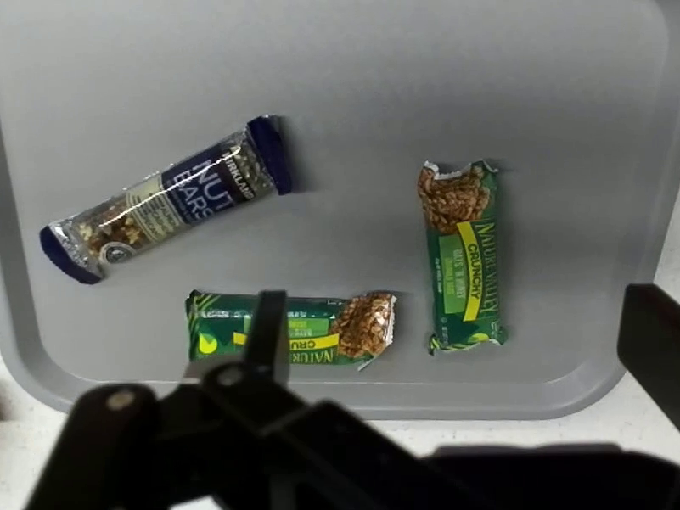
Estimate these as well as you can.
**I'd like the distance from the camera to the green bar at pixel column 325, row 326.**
39.0 cm

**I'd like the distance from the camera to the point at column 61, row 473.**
8.8 cm

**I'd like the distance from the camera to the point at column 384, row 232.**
38.9 cm

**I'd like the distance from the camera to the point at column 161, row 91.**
34.7 cm

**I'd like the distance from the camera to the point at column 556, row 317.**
42.1 cm

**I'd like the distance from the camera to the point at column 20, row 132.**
35.4 cm

